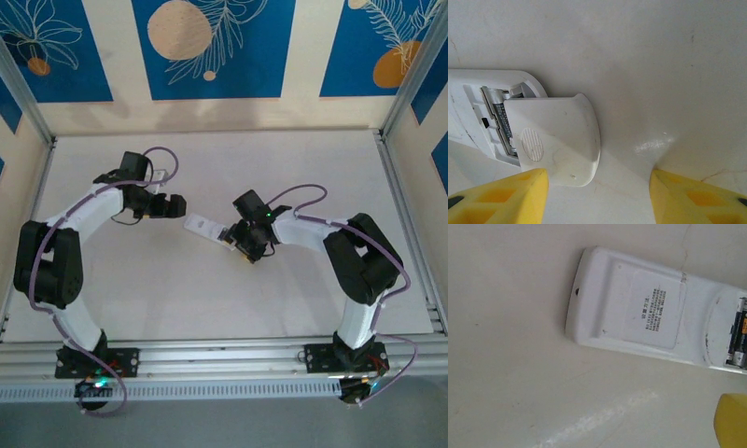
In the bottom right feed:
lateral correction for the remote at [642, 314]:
1.7 inches to the right
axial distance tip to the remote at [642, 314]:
3.4 inches
